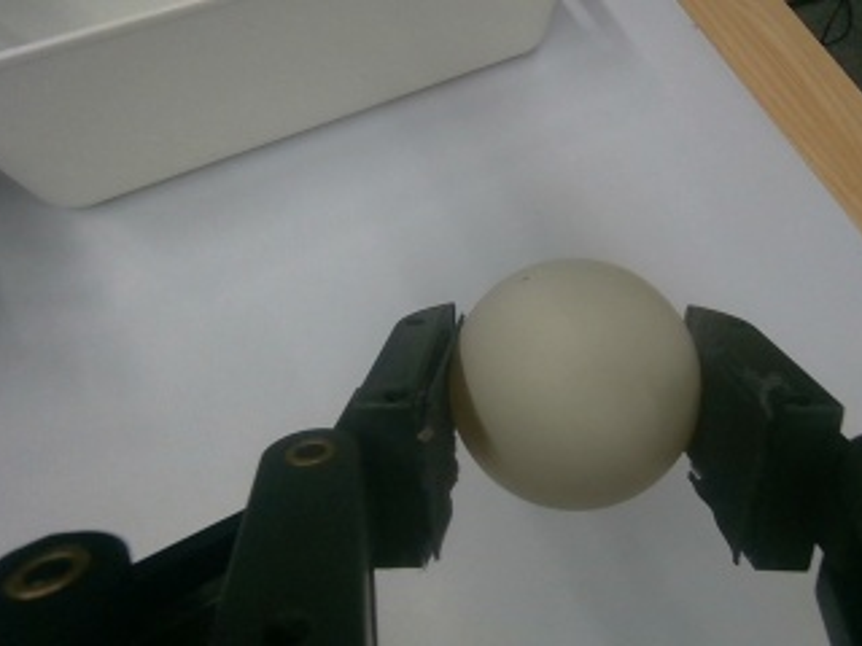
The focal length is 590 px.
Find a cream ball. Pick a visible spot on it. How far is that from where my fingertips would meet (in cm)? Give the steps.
Where the fingertips would meet: pixel (557, 356), depth ~ 11.2 cm
Cream ball: pixel (575, 386), depth ~ 8.3 cm
Ahead = object depth - fingertip depth = 8.3 - 11.2 = -2.9 cm
Right of the fingertips ~ 0.0 cm
Down from the fingertips ~ 0.3 cm
Straight-line distance = sqrt(ahead**2 + right**2 + down**2) = sqrt((-2.9)**2 + 0.0**2 + 0.3**2) = 2.9 cm
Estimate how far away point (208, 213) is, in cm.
27.6
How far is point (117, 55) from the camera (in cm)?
20.2
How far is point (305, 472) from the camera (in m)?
0.07
